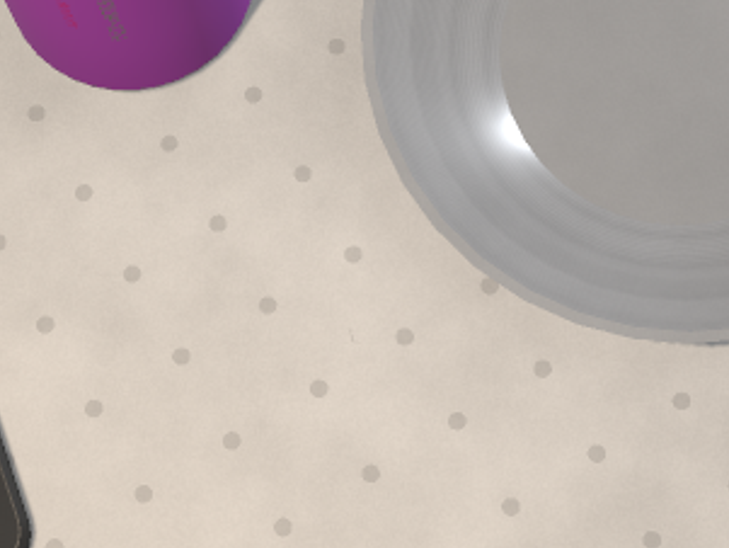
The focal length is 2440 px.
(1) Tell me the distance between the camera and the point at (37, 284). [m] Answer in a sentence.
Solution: Along the camera's viewing axis, the point at (37, 284) is 0.631 m out.
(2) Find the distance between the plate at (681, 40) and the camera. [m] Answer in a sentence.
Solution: The distance between the camera and the plate at (681, 40) comes out to 0.637 m.
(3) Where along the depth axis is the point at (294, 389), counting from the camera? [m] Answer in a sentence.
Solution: The point at (294, 389) lies at roughly 0.622 m from the camera.
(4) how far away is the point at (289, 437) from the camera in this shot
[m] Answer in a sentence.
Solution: Looking through the camera, the point at (289, 437) is about 0.619 m away.
